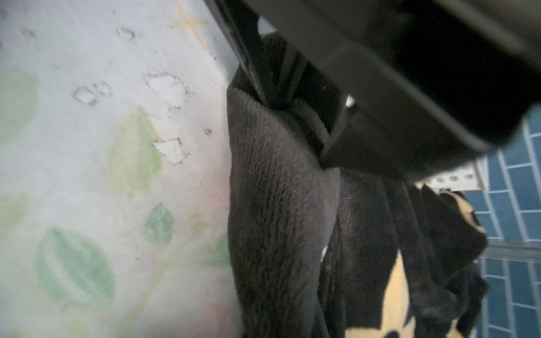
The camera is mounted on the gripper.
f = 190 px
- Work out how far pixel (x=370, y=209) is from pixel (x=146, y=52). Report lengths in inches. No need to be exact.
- roughly 7in
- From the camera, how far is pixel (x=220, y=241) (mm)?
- roughly 117mm
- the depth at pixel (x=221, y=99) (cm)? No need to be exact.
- roughly 13cm
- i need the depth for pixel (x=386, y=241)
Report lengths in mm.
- roughly 152mm
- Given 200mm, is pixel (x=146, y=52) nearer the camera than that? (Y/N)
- Y
